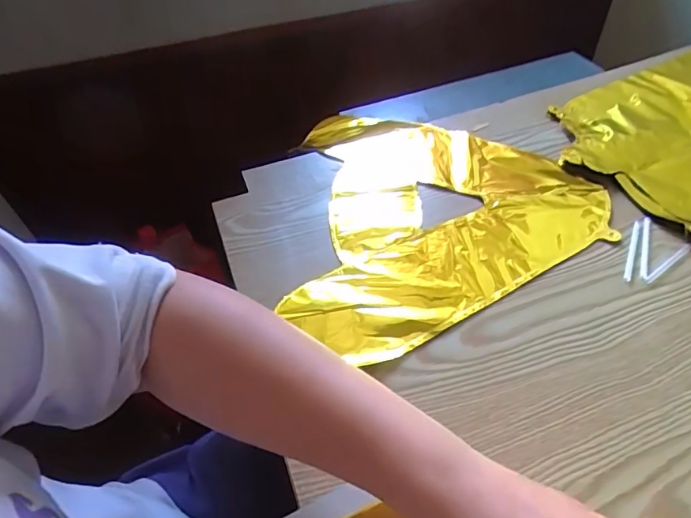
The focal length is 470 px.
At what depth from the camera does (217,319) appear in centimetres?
26.3

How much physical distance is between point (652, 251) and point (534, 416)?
223mm

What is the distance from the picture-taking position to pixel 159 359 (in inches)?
10.70

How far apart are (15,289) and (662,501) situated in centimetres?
39.3

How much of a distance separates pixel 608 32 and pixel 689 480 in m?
1.132

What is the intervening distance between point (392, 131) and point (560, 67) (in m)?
0.372

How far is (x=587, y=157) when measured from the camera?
1.735 ft

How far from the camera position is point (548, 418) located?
0.340 metres

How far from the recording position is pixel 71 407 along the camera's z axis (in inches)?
9.75

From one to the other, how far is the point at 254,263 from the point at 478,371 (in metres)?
0.228

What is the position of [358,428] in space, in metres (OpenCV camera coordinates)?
(0.006, 0.085, 0.235)

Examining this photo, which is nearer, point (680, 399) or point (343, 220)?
point (680, 399)

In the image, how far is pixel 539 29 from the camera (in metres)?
1.114

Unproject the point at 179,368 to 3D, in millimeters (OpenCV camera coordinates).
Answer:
(-96, 63, 271)

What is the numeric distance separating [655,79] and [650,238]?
1.030 feet

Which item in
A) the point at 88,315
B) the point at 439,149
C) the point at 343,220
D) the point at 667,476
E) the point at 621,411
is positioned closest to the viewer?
the point at 88,315

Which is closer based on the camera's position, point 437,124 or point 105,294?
point 105,294

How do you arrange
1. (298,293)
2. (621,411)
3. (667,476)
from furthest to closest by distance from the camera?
1. (298,293)
2. (621,411)
3. (667,476)

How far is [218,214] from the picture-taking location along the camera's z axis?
19.92 inches

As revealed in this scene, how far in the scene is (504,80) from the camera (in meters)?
0.744

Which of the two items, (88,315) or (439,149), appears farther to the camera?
(439,149)

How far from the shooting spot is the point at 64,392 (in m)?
0.235

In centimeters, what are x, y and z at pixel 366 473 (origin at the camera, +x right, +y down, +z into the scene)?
(1.1, 10.7, 23.4)
